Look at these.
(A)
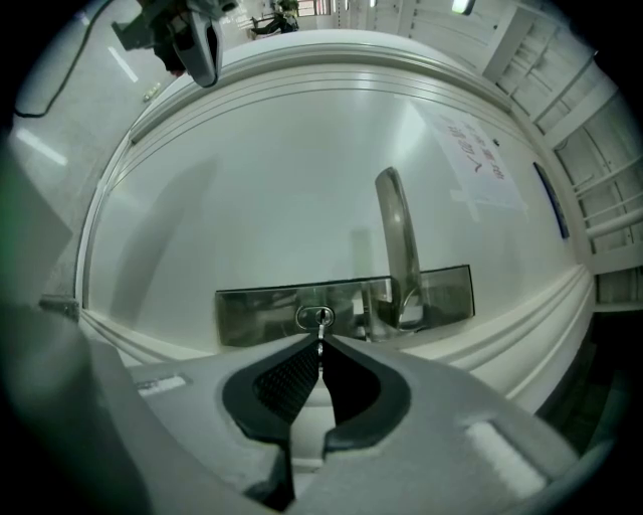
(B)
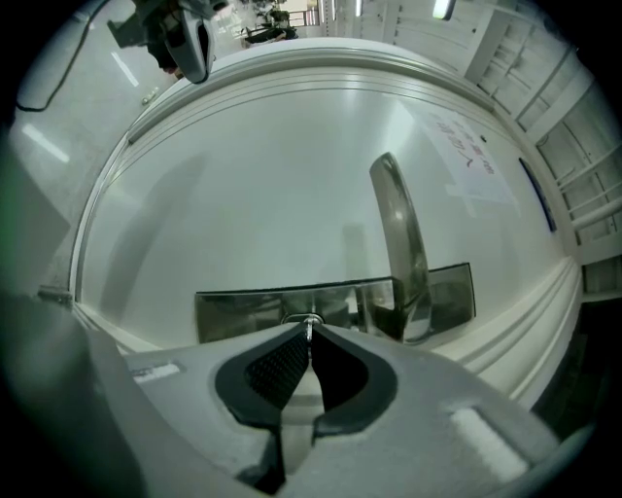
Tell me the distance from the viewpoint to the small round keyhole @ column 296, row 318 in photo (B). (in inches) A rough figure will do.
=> That's 5 inches.
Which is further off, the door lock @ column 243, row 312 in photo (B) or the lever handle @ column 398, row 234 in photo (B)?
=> The door lock is more distant.
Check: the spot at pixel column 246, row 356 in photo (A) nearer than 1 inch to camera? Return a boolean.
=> False
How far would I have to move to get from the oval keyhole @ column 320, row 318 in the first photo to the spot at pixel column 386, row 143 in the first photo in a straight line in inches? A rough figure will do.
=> Somewhere around 11 inches.
